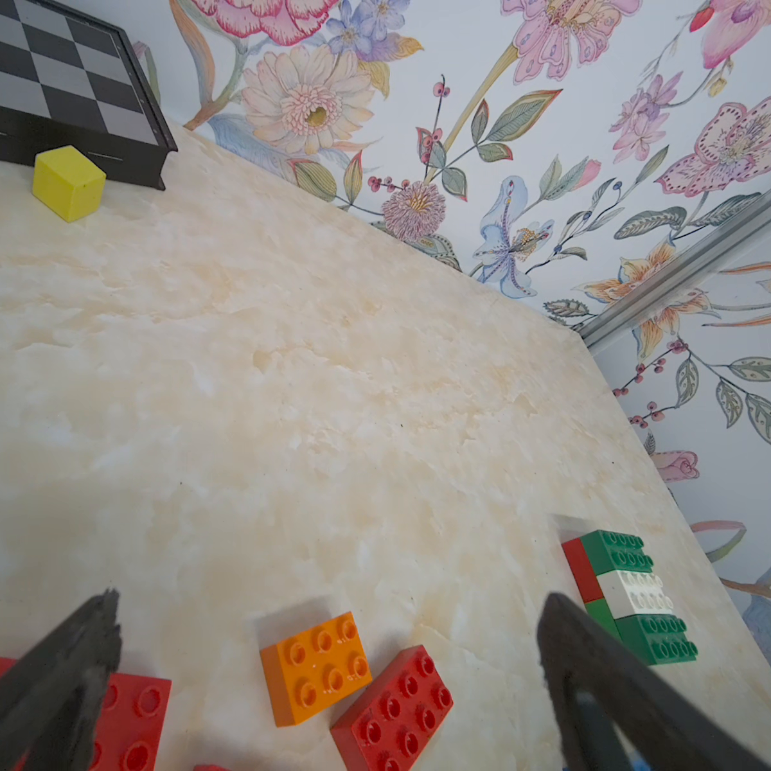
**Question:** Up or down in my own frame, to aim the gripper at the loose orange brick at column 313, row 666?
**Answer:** down

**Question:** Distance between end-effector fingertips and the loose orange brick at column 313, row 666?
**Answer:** roughly 13.8 centimetres

